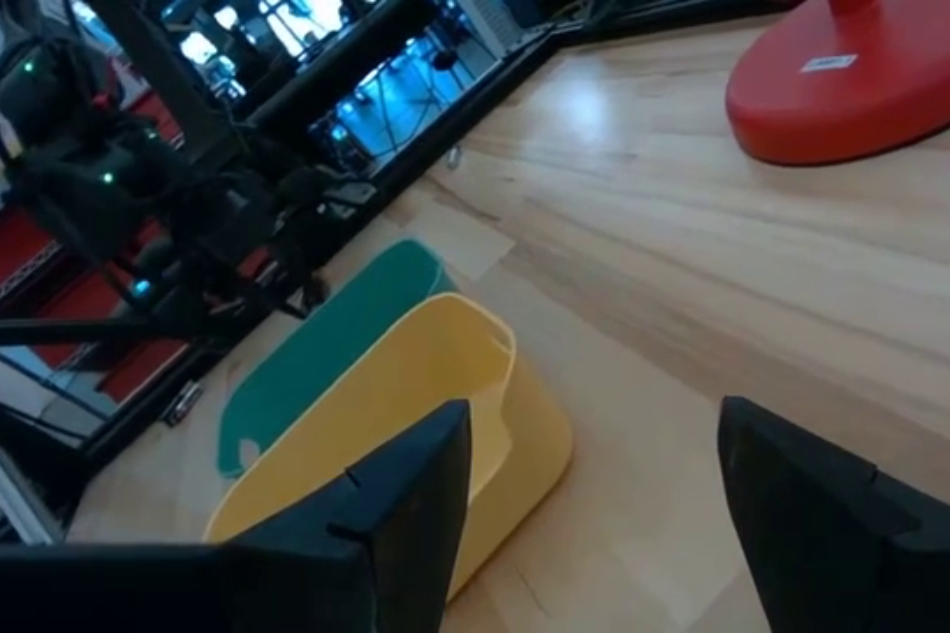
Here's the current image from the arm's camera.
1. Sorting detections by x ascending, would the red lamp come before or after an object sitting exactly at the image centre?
after
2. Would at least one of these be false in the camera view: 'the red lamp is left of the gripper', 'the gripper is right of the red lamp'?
yes
